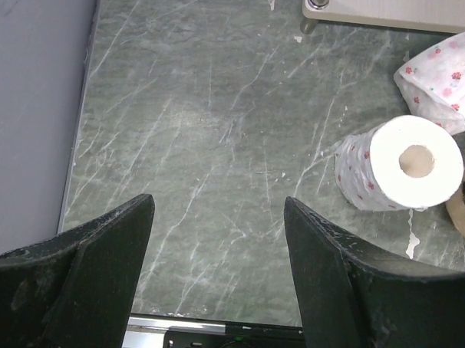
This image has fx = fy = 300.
Turn this photo upside down. Is the bare tan roll seen at <462, 218> then to the left or right of the gripper? Answer in JSON.
Answer: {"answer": "left"}
Suppose a robot must pull the bare tan roll seen at <462, 218>, not push it, so it lines up with the image centre. Which side of the bare tan roll seen at <462, 218> should the gripper hold, left or right? Answer in JSON.
Answer: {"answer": "left"}
